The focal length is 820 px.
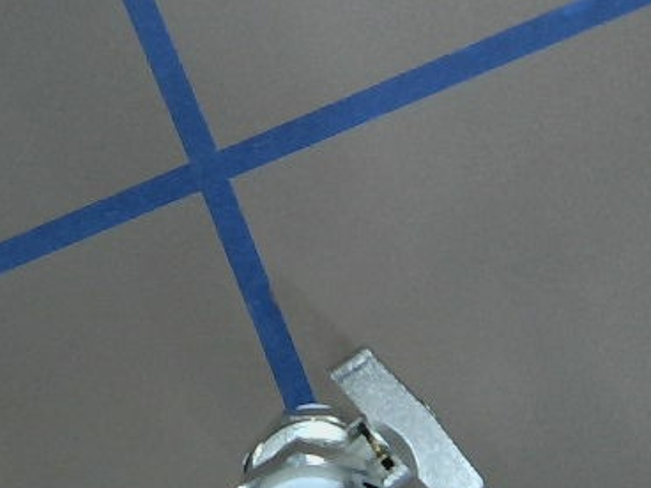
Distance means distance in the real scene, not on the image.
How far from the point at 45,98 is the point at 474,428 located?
17.9 centimetres

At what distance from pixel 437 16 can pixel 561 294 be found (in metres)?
0.097

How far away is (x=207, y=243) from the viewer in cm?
26.9

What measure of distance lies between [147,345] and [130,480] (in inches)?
1.80

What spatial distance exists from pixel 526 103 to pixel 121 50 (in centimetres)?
13.4

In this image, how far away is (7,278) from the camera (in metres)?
0.272

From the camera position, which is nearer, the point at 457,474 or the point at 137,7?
the point at 457,474

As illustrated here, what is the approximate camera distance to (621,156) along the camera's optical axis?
264 millimetres

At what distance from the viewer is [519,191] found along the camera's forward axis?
0.265m

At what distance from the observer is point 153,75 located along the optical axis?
0.268 meters

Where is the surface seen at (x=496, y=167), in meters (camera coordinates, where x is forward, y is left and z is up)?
(0.265, -0.054, 0.025)

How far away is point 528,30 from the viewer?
263 mm

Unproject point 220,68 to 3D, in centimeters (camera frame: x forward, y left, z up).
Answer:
(26.8, 3.5, 5.9)

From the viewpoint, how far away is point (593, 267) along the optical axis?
26.5 cm

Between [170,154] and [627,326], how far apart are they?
0.156 meters

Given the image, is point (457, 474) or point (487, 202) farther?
point (487, 202)

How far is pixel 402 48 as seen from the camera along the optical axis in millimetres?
265

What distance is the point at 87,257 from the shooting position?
271 millimetres

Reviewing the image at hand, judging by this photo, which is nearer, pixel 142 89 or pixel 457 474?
pixel 457 474

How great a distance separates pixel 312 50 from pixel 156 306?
0.326ft

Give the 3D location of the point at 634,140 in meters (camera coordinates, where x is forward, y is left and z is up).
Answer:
(0.263, -0.096, 0.032)
